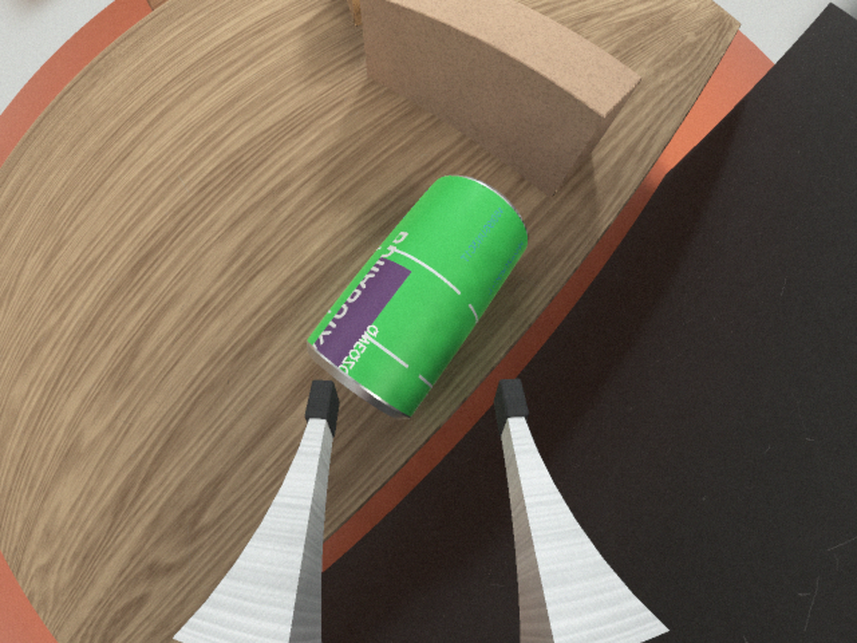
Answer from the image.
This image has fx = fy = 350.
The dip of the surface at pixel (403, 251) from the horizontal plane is 26°.
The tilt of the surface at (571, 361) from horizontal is 90°.
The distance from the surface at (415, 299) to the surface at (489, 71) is 15.5 centimetres.
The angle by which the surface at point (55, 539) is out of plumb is 90°.
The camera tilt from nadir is 12°.
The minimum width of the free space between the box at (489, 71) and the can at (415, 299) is 6.4 centimetres.
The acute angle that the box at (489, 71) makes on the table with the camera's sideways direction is 42°.
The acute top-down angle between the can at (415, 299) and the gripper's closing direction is 54°.
